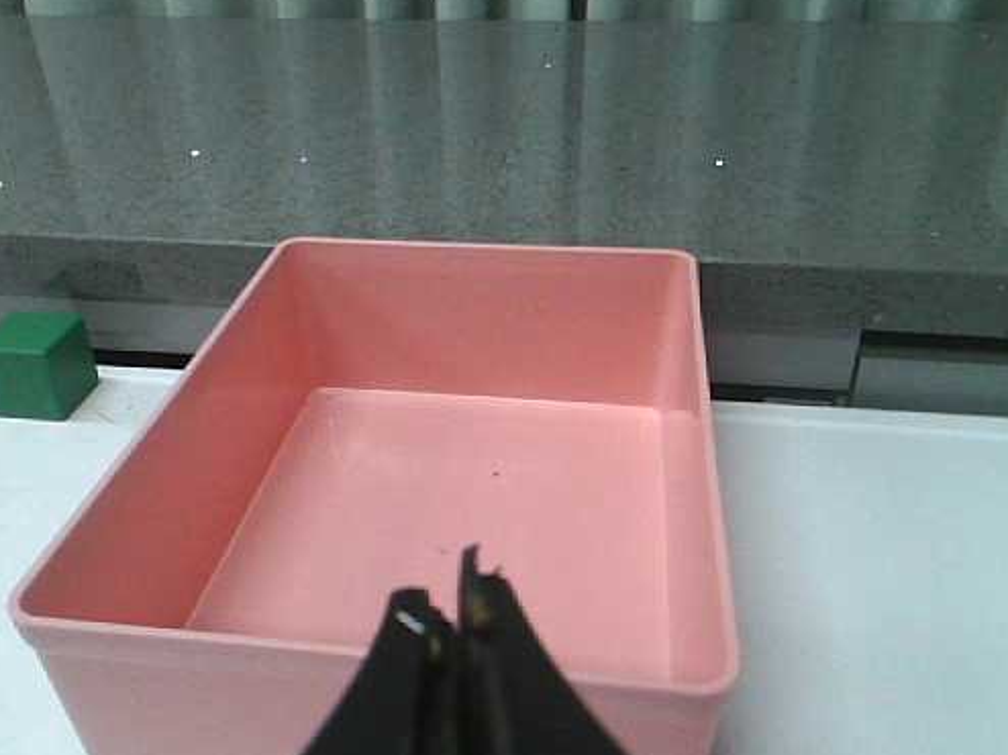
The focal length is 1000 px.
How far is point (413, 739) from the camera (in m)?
0.081
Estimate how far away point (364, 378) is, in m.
0.624
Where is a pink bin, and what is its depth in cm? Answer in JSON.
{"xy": [396, 405], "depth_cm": 61.4}
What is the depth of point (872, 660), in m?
0.438
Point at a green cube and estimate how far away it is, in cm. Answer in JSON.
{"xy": [35, 360], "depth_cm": 59.8}
